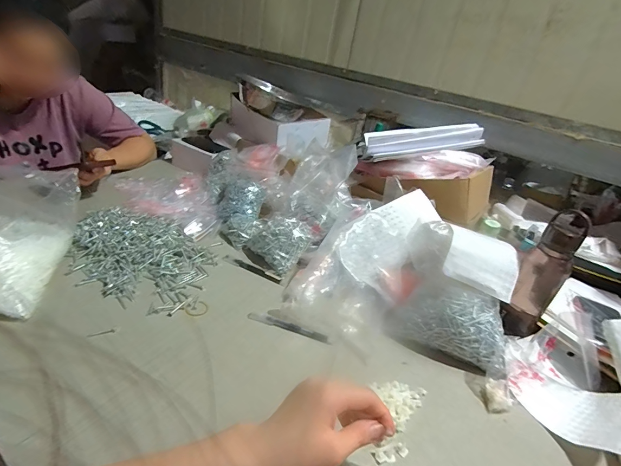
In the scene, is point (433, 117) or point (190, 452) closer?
point (190, 452)

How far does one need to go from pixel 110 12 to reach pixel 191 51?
120.9 centimetres

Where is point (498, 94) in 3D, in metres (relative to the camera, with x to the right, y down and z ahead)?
(0.461, -0.340, 0.822)

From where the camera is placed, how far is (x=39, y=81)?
728mm

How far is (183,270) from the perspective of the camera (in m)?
0.60

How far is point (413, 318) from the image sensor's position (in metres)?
0.53

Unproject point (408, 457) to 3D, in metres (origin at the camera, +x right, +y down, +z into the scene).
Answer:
(0.117, 0.266, 0.398)

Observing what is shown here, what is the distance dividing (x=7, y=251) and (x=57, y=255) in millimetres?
65

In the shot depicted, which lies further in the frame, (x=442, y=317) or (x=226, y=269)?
(x=226, y=269)

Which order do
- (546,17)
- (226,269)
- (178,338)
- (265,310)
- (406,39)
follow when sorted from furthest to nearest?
(406,39) → (546,17) → (226,269) → (265,310) → (178,338)

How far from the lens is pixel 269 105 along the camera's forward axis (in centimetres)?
96.6

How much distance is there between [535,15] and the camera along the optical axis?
2.433 feet

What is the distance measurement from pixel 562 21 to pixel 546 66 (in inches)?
3.39

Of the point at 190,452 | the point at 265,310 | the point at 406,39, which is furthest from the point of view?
the point at 406,39

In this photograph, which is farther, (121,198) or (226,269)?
(121,198)

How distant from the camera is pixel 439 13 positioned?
85.1cm

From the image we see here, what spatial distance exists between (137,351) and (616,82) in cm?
102.7

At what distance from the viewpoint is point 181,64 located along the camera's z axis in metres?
1.31

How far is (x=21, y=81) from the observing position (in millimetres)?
707

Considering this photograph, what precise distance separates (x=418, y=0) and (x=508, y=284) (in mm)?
755

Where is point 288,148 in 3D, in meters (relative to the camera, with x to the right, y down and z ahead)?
(-0.058, -0.224, 0.891)

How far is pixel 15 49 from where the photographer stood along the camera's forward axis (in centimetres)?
63.5

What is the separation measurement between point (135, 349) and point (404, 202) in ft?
1.78
